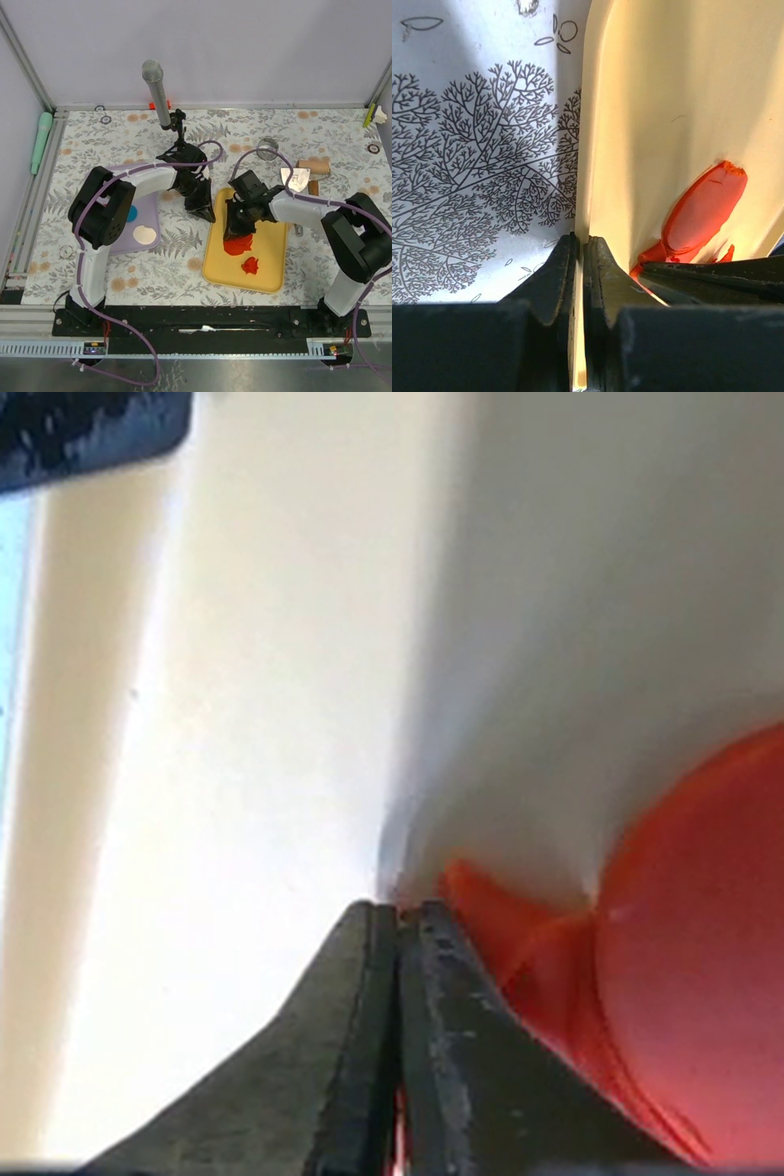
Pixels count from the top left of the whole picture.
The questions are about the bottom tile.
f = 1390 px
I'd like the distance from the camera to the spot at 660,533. ~0.114 meters
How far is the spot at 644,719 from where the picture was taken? ~0.124 meters
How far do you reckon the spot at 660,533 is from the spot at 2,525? ~0.076 meters
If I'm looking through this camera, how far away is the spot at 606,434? ~0.111 meters
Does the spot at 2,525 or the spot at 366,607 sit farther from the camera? the spot at 2,525
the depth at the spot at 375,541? ~0.126 meters
